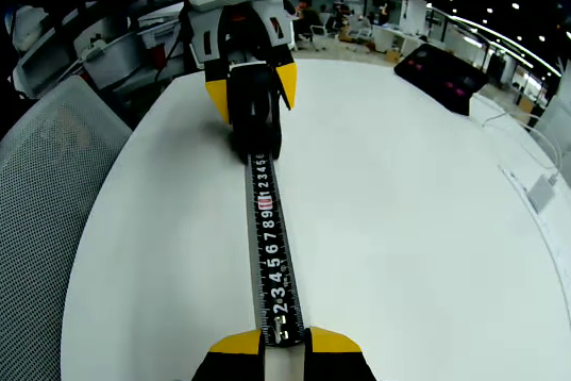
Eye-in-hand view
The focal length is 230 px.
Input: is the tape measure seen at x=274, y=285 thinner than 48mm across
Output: yes
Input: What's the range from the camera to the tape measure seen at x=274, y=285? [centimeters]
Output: 13cm
